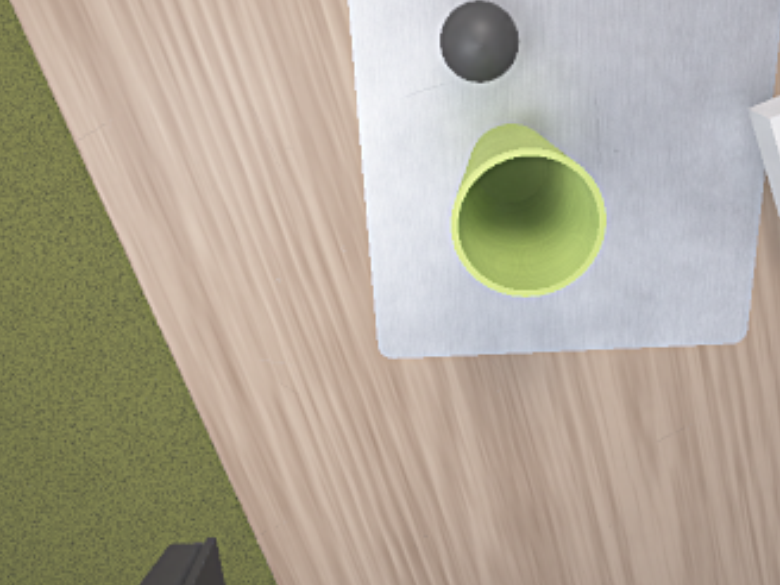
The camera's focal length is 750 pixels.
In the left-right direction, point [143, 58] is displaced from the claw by 0.193 m left.
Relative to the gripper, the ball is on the left.
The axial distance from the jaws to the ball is 0.275 m.
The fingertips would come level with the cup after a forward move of 0.288 m.
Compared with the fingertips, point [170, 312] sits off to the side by 0.202 m left.
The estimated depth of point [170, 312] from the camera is 0.437 m.
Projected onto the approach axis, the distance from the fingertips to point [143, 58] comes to 0.306 m.
